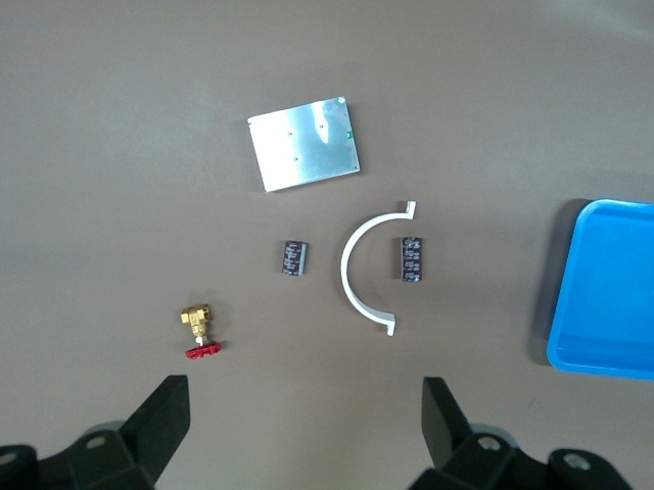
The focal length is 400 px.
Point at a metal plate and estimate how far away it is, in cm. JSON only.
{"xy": [305, 142], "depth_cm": 52.1}
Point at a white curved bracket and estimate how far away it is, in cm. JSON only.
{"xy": [386, 319], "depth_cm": 58.5}
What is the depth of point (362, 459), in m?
0.651
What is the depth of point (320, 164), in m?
0.527
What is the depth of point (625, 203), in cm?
54.8
